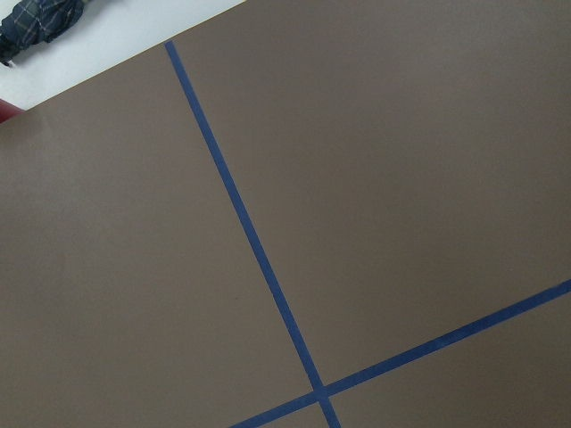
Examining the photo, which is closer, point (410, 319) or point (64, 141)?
point (410, 319)

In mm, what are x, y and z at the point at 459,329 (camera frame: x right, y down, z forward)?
(158, 103, 379)

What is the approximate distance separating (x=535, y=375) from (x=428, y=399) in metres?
0.096

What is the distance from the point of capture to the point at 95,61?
570mm

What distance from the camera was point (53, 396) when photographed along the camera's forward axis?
0.416 metres

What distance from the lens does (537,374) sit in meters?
0.367

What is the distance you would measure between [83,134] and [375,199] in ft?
1.040

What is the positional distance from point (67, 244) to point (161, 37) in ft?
1.011

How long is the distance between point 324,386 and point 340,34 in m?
0.350

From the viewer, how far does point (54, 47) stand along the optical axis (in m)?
0.580

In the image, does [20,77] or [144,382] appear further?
[20,77]

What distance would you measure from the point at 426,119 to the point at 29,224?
1.395ft

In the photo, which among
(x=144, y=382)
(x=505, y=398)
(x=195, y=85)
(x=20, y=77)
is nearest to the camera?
(x=505, y=398)

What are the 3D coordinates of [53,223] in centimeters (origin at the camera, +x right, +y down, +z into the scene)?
(-24.7, 0.7, 43.9)

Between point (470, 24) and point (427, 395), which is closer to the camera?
point (427, 395)

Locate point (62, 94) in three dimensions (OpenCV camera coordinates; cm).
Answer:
(-24.6, -13.5, 45.7)

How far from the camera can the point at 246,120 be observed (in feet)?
1.405

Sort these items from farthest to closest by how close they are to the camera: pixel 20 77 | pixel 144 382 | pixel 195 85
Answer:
pixel 20 77, pixel 195 85, pixel 144 382

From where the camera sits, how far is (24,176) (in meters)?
0.450

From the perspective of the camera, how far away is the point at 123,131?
0.443 m

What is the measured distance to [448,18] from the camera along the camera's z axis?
0.417 meters

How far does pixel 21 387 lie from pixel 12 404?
19mm

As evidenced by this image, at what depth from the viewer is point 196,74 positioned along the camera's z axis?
1.447 feet
